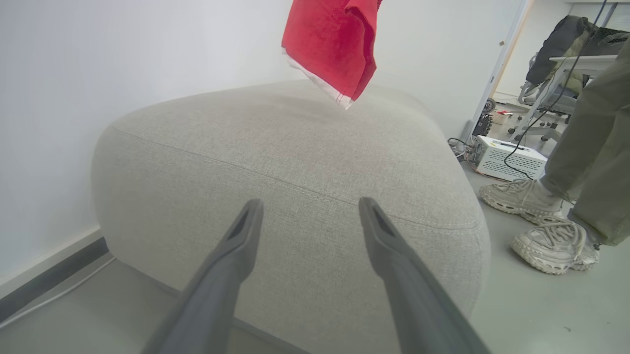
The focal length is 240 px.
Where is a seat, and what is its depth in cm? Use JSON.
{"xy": [295, 157], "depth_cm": 27.3}
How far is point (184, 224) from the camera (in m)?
0.279
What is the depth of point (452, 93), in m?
1.292
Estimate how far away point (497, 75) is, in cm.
119.3
